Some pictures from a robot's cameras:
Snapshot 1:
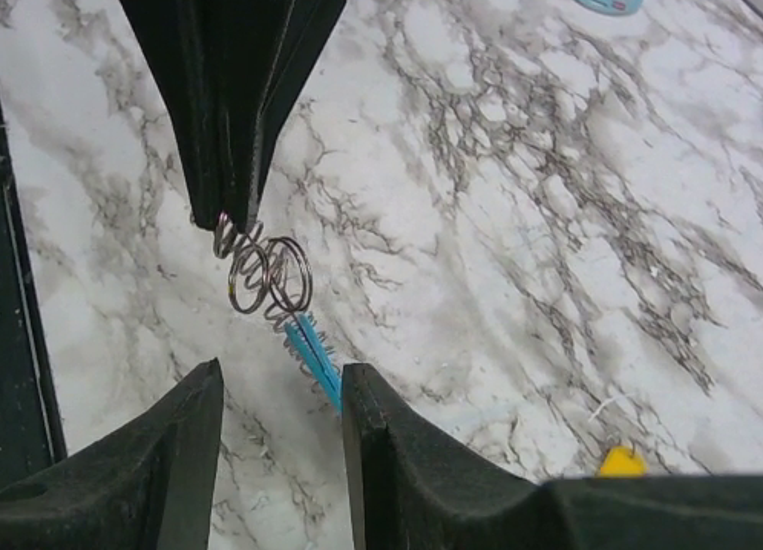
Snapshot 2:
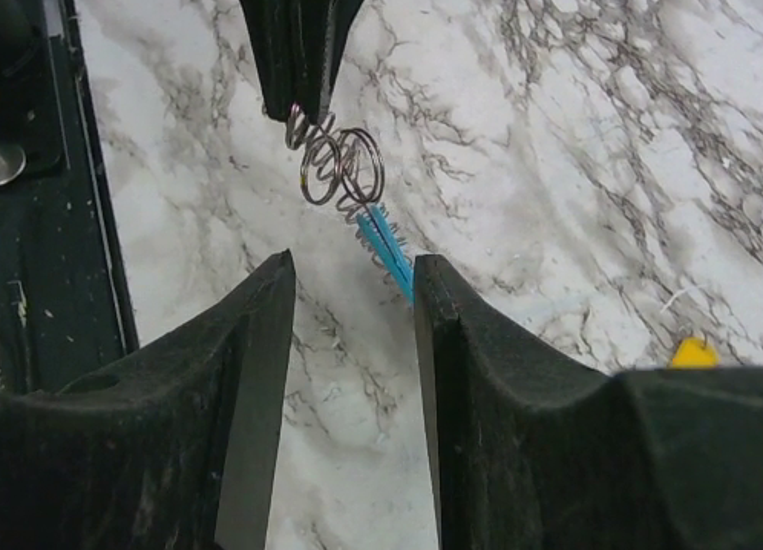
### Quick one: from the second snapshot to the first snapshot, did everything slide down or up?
down

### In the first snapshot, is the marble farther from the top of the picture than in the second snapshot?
yes

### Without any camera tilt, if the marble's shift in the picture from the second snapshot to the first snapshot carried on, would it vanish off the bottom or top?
bottom

